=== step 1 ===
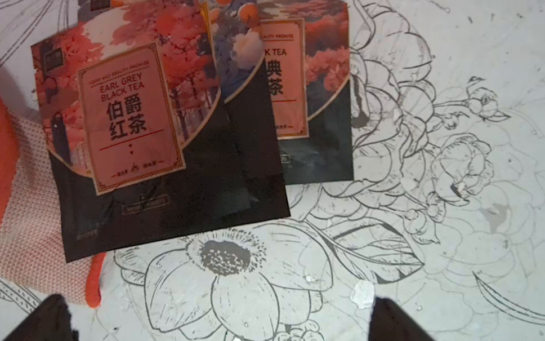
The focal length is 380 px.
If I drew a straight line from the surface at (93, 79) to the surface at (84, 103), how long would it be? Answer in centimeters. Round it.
1 cm

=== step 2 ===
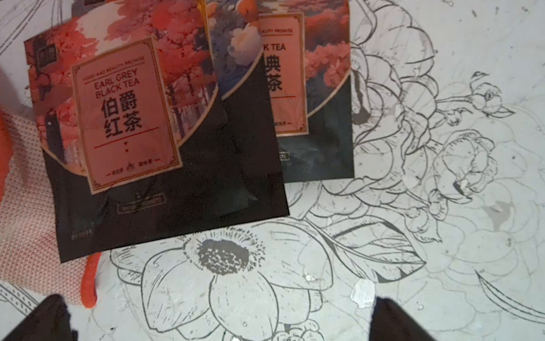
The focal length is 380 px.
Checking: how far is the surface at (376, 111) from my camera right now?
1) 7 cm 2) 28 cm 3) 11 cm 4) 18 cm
4

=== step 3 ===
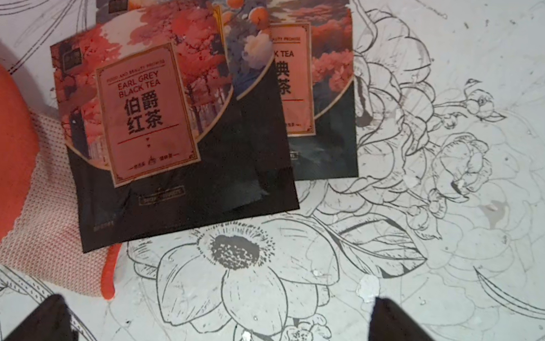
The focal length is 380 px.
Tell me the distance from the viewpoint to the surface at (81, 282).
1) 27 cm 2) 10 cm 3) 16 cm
3

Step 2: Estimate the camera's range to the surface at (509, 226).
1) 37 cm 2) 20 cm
2

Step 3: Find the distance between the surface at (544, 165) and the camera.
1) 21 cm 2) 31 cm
1

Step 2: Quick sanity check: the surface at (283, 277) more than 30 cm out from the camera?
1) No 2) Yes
1

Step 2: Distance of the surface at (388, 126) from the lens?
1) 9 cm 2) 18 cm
2

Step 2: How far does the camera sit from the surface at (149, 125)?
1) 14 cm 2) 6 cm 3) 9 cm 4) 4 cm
1

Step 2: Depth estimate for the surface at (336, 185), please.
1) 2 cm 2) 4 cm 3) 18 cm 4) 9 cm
3

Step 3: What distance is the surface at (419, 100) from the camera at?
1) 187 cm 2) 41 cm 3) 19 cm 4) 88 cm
3

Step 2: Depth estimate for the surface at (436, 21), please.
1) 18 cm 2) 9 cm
1

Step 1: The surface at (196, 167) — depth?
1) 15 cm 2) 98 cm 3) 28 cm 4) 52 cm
1

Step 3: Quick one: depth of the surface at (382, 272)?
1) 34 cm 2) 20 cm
2

